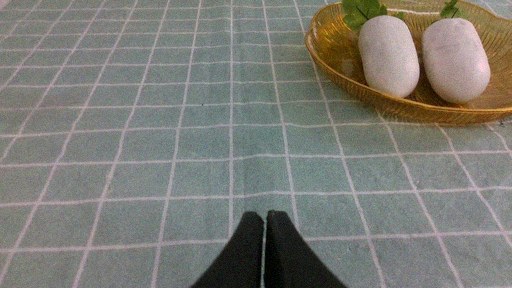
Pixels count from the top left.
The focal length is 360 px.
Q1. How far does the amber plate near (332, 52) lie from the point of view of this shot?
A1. Approximately 43 centimetres.

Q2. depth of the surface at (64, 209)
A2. 26 centimetres, roughly.

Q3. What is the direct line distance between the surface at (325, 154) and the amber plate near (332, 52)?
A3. Roughly 17 centimetres in a straight line.

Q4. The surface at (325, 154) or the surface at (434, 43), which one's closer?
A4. The surface at (325, 154) is in front.

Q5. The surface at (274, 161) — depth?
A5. Maybe 30 centimetres.

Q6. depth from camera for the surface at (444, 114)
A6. Close to 32 centimetres.

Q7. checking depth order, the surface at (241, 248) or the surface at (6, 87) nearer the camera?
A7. The surface at (241, 248) is in front.

